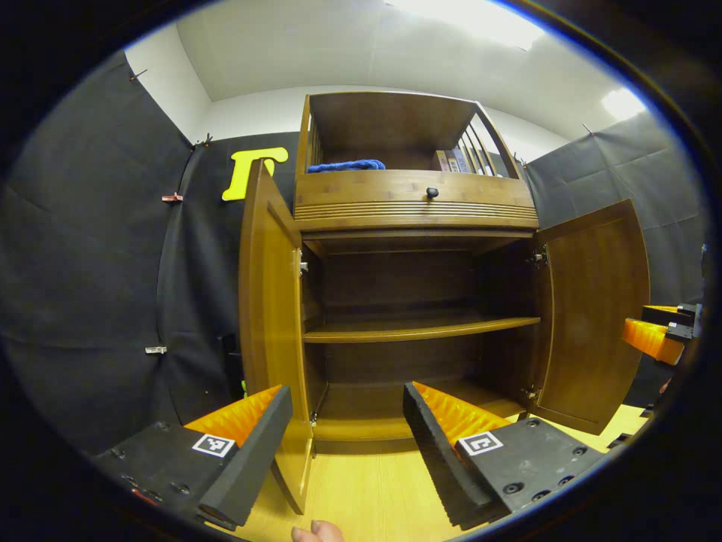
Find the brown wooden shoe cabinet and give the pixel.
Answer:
(418,206)

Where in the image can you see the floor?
(368, 489)

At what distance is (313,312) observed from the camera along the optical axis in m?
0.612

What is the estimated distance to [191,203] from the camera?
843 millimetres

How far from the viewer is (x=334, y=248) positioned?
2.238 ft

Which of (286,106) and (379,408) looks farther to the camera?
(286,106)

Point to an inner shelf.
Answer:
(422,327)

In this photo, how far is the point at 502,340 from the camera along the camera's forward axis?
616mm

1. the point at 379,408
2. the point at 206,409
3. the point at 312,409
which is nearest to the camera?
the point at 312,409

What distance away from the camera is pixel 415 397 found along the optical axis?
0.401ft

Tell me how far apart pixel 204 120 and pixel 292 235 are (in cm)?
145.2

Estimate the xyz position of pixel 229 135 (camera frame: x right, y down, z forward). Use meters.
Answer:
(-0.691, -0.839, 0.963)

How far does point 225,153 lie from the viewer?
36.20 inches

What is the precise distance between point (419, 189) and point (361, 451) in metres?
0.706

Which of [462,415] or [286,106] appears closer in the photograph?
[462,415]

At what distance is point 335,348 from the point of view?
79.0cm

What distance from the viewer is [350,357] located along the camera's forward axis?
78.7 cm

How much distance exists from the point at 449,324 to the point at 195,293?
0.923 m

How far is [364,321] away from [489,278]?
454 millimetres

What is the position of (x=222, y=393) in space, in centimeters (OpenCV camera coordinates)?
(-58.1, 59.7, 77.9)

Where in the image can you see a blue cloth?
[347,165]
